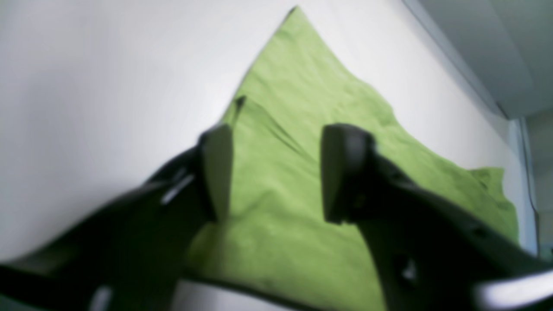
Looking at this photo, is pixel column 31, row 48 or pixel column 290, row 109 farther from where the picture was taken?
pixel column 290, row 109
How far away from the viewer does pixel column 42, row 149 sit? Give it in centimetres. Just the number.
12.9
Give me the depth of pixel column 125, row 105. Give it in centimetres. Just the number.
15.8
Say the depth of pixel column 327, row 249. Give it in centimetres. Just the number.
20.7
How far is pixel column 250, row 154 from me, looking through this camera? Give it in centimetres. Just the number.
19.4
